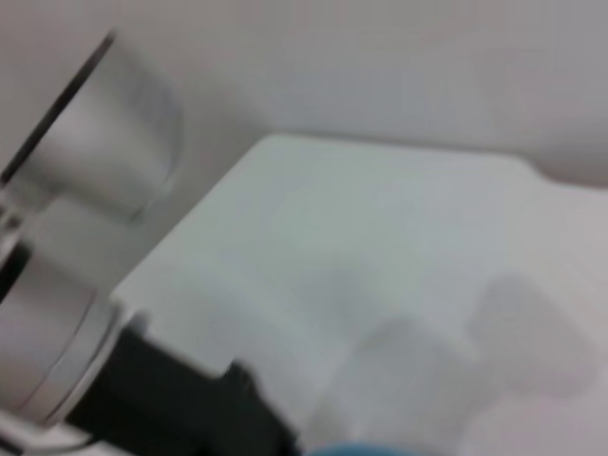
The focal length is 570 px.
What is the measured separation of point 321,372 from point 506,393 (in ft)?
0.453

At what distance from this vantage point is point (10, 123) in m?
0.840

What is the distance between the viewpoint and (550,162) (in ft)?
1.549

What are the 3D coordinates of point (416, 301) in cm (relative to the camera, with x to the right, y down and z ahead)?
(7.9, 5.4, 43.0)

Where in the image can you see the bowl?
(362,448)

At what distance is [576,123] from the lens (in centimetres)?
42.6

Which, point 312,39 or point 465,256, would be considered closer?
point 465,256

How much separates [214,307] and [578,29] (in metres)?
0.381

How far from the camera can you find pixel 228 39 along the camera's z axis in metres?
0.643

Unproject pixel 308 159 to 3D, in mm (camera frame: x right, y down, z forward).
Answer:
(-3, -82, 665)

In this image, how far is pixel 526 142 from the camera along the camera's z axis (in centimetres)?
47.4

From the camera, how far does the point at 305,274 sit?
521 millimetres

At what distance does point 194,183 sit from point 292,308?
0.582 metres

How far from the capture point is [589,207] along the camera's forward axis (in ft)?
1.333

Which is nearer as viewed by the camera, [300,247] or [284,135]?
[300,247]

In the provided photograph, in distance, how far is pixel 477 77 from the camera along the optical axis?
454mm

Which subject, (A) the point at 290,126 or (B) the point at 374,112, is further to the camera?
(A) the point at 290,126

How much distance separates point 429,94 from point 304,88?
0.168 metres
